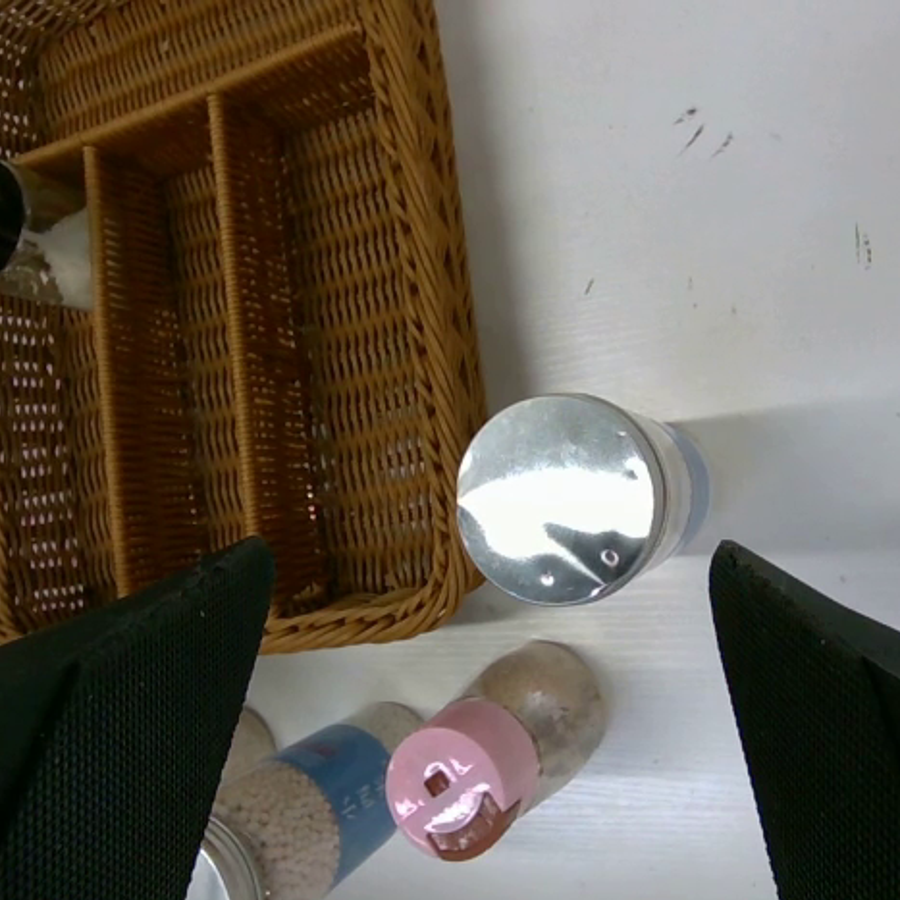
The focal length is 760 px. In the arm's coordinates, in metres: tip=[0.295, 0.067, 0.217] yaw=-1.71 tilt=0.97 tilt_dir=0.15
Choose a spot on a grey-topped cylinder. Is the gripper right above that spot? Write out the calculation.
Grey-topped cylinder: at (581, 490)
Where the gripper would land: (573, 538)
Offset right in the picture ≈ 0.001 m
Offset up in the picture ≈ 0.012 m
Picture right, in the arm's axes = (cos(yaw), sin(yaw)) = (cos(-1.71), sin(-1.71)) = (-0.139, -0.990)
Picture up, in the arm's axes = (-sin(yaw), cos(yaw)) = (0.990, -0.139)
Move = offset right · picture right + offset up · picture up = 0.001 · (-0.139, -0.990) + 0.012 · (0.990, -0.139) = (0.012, -0.003) m
Goal = tip + move = (0.295, 0.067) + (0.012, -0.003) = (0.307, 0.064) m
Length of the move = √(0.012² + (-0.003)²) = 0.012 m
Lined up (within 0.02 m)? 0.012 < 0.02, so yes
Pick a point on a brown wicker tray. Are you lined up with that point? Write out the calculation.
Brown wicker tray: at (266, 376)
Where the gripper would land: (573, 538)
Offset right in the picture ≈ -0.189 m
Offset up in the picture ≈ 0.065 m
Picture right, in the arm's axes = (cos(yaw), sin(yaw)) = (cos(-1.71), sin(-1.71)) = (-0.139, -0.990)
Picture up, in the arm's axes = (-sin(yaw), cos(yaw)) = (0.990, -0.139)
Move = offset right · picture right + offset up · picture up = -0.189 · (-0.139, -0.990) + 0.065 · (0.990, -0.139) = (0.091, 0.178) m
Goal = tip + move = (0.295, 0.067) + (0.091, 0.178) = (0.386, 0.245) m
Length of the move = √(0.091² + 0.178²) = 0.200 m
Lined up (within 0.02 m)? 0.200 ≥ 0.02, so no
